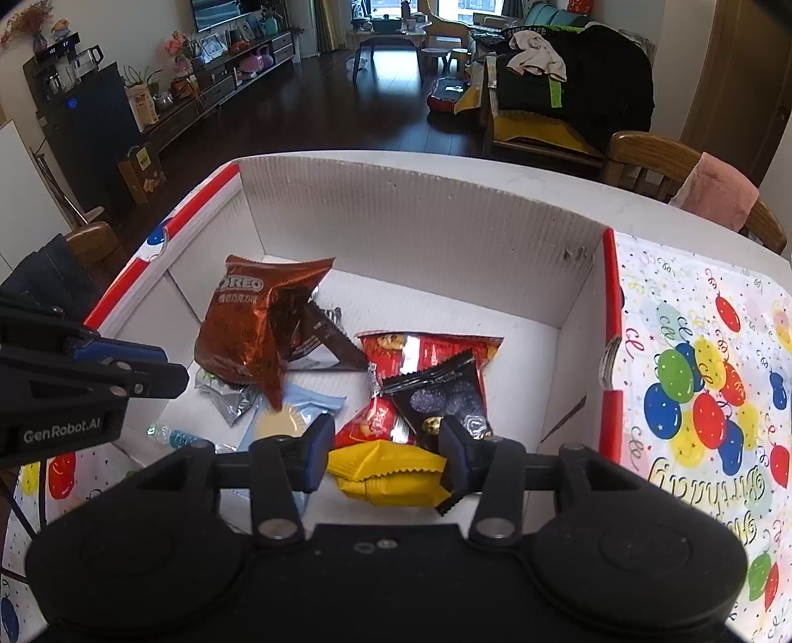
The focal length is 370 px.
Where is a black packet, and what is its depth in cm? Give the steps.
Pixel: (444, 389)
Opposite edges: (404, 417), (481, 392)
Apparent size = √((481 - 404)² + (417 - 392)²) = 81 px
True size ≈ 4.3 cm
Depth = focal length × true size / apparent size = 370 × 4.3 / 81 = 19.6 cm
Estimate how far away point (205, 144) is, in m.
2.113
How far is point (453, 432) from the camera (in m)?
0.119
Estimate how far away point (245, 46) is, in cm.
241.8
